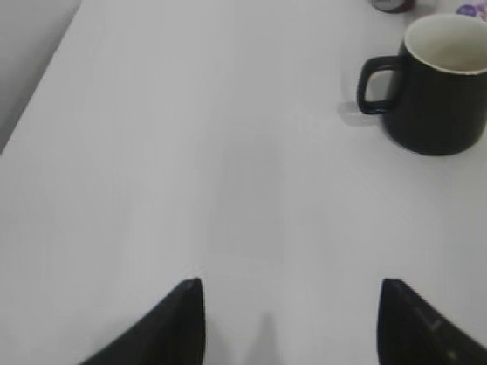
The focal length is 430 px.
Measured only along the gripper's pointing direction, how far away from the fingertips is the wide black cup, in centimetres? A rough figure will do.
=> 23 centimetres
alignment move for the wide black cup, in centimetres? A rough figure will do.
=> 12 centimetres right and 4 centimetres up
